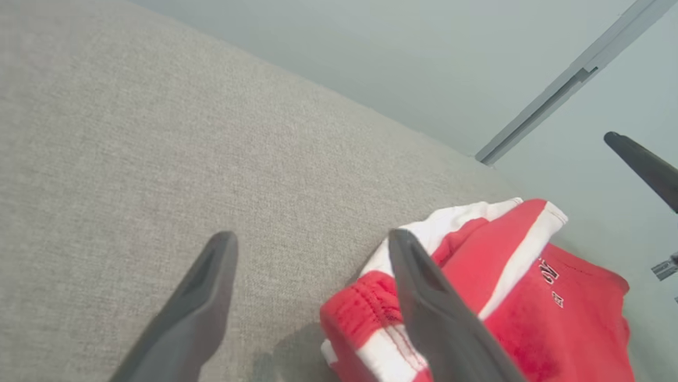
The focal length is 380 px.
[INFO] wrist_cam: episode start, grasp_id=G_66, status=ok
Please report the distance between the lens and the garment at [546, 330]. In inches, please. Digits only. 7.5
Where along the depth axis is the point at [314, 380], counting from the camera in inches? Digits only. 6.0
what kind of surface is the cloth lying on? a grey-beige, fabric-textured surface
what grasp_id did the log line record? The log line recorded grasp_id G_66.
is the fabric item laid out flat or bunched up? It's bunched up and crumpled, not laid out flat.
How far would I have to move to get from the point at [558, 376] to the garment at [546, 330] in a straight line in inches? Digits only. 0.9
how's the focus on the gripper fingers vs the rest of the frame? The gripper fingers at the bottom are blurry, while the cloth and the surface behind them look sharper.
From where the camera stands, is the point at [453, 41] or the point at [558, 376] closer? point at [558, 376]
